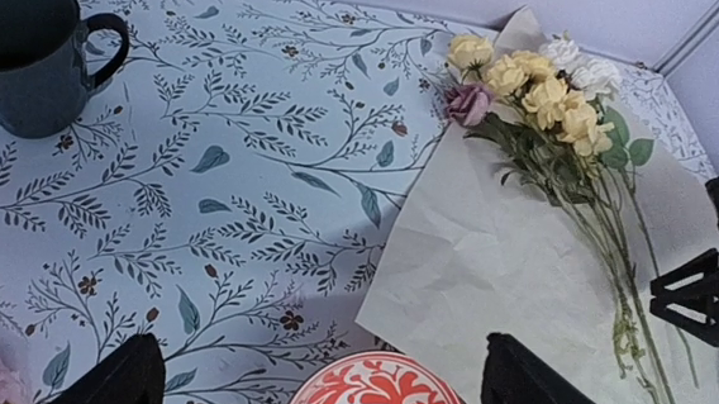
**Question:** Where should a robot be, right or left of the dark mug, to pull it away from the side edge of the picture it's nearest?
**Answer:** right

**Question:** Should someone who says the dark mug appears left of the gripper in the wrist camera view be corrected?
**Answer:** no

